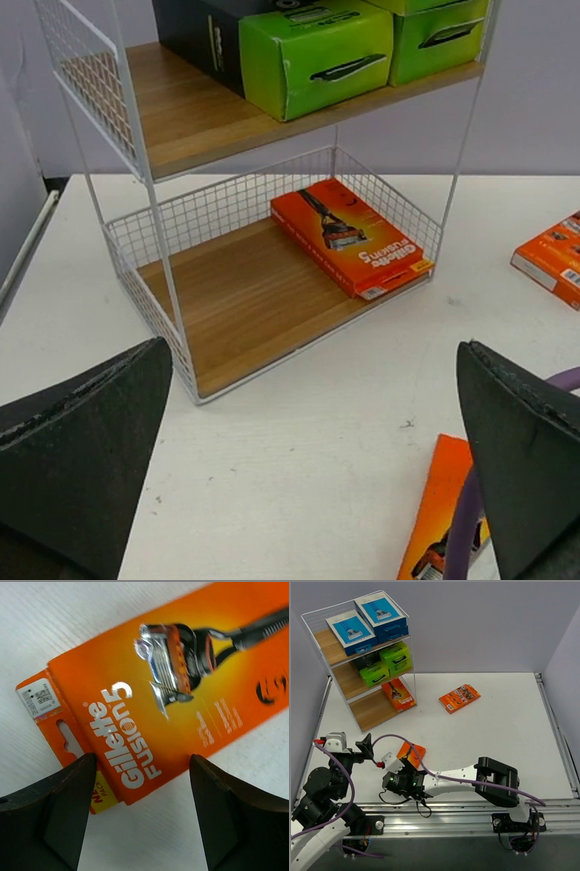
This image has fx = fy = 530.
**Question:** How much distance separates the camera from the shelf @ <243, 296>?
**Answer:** 56.1 cm

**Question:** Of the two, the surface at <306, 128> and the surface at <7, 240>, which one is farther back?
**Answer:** the surface at <7, 240>

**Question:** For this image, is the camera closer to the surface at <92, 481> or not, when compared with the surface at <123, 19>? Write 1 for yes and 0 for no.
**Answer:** 1

